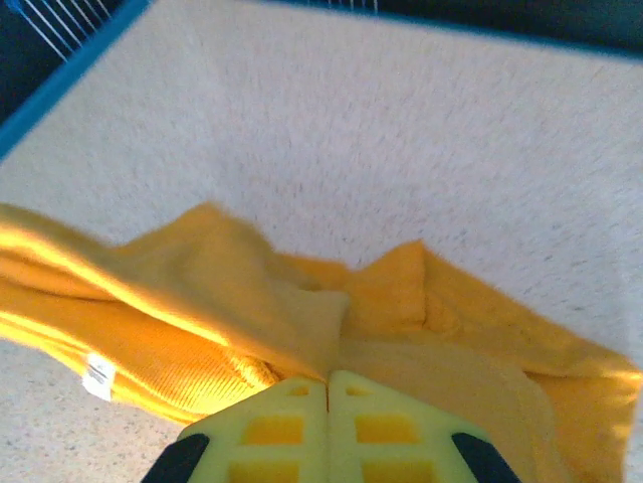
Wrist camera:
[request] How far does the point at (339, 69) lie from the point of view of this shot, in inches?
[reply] 19 in
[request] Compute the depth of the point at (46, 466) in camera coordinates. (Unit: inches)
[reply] 13 in
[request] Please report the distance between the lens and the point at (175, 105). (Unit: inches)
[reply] 20 in
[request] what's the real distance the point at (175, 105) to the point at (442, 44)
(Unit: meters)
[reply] 0.35 m
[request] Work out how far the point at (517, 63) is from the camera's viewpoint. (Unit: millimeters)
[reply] 432 mm
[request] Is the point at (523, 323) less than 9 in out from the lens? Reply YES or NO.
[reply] NO
